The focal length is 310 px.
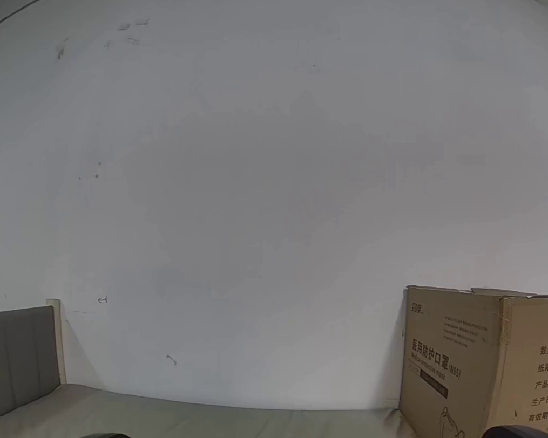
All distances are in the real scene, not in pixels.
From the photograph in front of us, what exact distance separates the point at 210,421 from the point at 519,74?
2191 mm

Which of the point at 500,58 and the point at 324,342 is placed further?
the point at 500,58

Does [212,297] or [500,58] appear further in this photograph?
[500,58]

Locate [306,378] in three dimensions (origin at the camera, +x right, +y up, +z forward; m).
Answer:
(0.114, -0.603, 1.051)

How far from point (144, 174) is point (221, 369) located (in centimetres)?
87.1

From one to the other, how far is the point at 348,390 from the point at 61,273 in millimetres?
1381

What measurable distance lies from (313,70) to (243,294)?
39.59 inches

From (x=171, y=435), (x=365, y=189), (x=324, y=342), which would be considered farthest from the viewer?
(x=365, y=189)

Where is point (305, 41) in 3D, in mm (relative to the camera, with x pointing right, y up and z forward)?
(120, 856, 1329)

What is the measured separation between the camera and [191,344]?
3.654 feet

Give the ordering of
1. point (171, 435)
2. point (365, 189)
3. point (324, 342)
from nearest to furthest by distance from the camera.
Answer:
point (171, 435), point (324, 342), point (365, 189)

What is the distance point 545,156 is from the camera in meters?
1.118

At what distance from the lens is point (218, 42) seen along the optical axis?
1.370 metres

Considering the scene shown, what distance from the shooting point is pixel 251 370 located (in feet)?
3.525

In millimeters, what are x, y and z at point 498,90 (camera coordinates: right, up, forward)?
(1075, 717, 1199)

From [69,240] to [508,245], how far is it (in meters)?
1.973

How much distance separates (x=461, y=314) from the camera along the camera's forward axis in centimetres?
64.9

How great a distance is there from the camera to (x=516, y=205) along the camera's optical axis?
109.2cm

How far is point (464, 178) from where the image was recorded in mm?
1139

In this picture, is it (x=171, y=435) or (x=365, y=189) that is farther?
(x=365, y=189)

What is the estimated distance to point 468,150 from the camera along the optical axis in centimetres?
115.9

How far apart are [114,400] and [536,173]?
2.142 m

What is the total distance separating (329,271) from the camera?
44.28 inches
